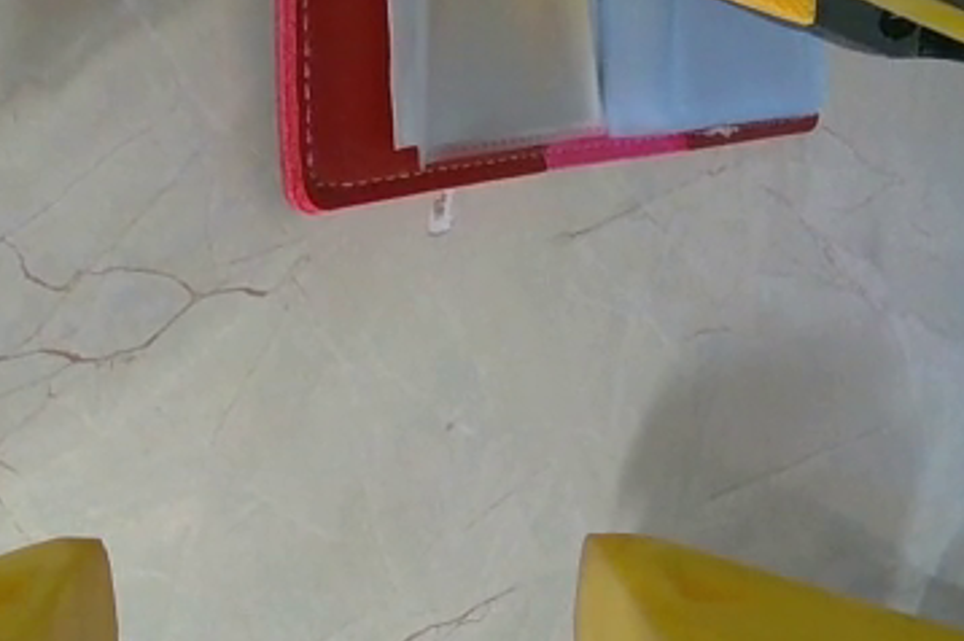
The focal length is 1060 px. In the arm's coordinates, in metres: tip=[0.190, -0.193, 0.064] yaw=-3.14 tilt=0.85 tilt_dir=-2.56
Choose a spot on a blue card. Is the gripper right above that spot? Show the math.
Blue card: pixel (714, 55)
Going straight down, the gripper lands at: (62, 475)
Gap right in the image ≈ 0.130 m
Gap up in the image ≈ 0.058 m
Image right, in the arm's axes = (cos(yaw), sin(yaw)) = (cos(-3.14), sin(-3.14)) = (-1.000, -0.002)
Image up, in the arm's axes = (-sin(yaw), cos(yaw)) = (0.002, -1.000)
Move = gap right * image right + gap up * image up = 0.130 * (-1.000, -0.002) + 0.058 * (0.002, -1.000) = (-0.130, -0.058) m
Goal = tip + move = (0.190, -0.193) + (-0.130, -0.058) = (0.060, -0.251) m
Length of the move = sqrt((-0.130)^2 + (-0.058)^2) = 0.142 m
Lined up (within 0.02 m)? 0.142 >= 0.02, so no
